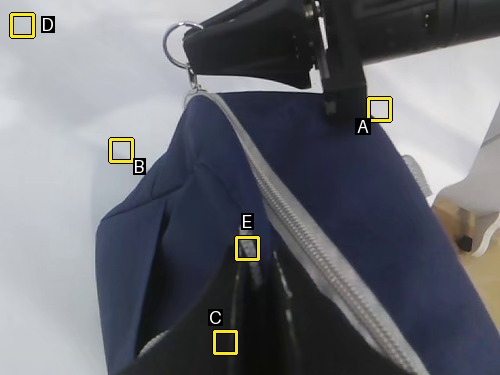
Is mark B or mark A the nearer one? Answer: mark B
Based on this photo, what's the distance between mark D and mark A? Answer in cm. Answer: about 40.4 cm
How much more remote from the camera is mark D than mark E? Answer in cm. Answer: about 28.2 cm
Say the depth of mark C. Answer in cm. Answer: about 7.0 cm
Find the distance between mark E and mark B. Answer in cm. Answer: about 28.4 cm
